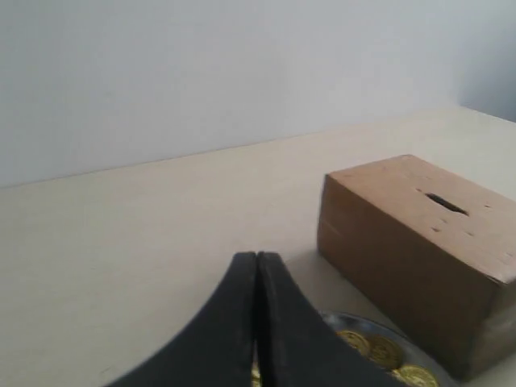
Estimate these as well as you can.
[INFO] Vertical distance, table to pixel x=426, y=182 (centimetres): 10.4
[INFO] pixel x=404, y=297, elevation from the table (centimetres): 3.6
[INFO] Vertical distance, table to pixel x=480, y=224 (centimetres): 10.5
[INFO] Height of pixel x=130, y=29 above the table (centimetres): 21.8
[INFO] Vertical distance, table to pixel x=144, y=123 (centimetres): 7.0
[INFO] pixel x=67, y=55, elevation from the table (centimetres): 18.6
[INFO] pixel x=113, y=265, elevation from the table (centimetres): 0.0
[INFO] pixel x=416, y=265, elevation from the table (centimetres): 7.7
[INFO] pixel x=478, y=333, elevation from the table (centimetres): 5.7
